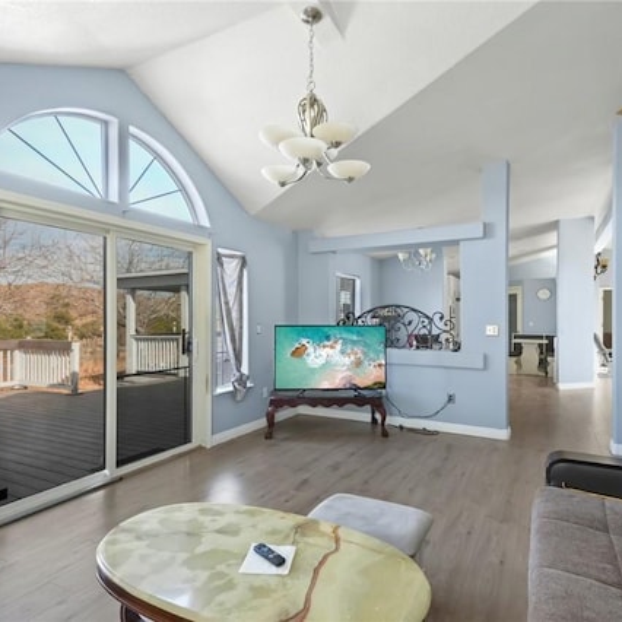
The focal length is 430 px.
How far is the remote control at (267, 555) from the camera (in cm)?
156.5
